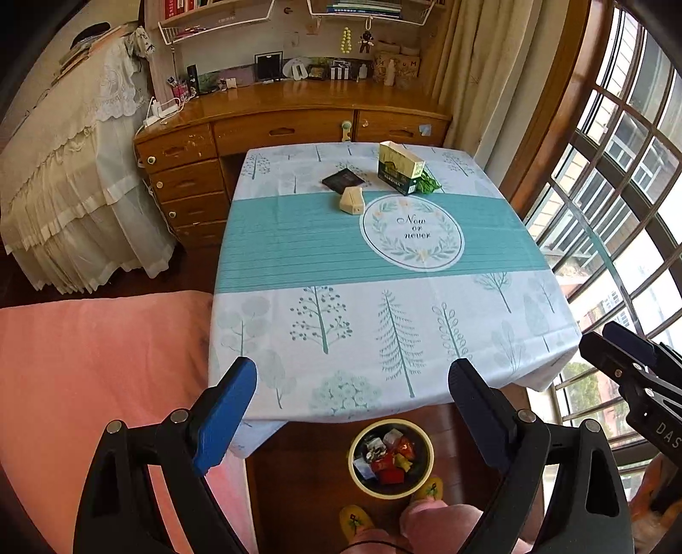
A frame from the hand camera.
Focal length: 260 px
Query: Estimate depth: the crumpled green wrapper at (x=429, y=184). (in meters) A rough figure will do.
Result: Around 0.52 meters.
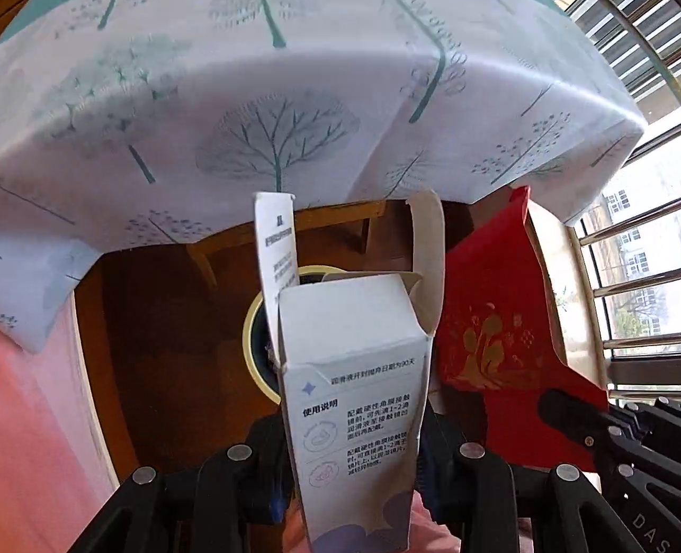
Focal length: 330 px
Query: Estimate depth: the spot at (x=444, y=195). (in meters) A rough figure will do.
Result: Around 0.34 meters.
